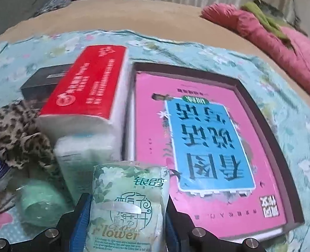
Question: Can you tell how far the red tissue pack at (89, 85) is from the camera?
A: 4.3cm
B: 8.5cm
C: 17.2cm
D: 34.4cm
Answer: C: 17.2cm

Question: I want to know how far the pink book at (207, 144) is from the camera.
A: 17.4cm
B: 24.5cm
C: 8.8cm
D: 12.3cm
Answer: B: 24.5cm

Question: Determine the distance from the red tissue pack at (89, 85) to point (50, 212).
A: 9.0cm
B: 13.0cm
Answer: B: 13.0cm

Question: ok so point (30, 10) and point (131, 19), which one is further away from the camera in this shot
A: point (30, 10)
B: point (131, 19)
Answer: A: point (30, 10)

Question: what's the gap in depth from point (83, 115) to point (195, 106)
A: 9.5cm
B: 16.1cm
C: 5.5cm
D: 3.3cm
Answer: B: 16.1cm

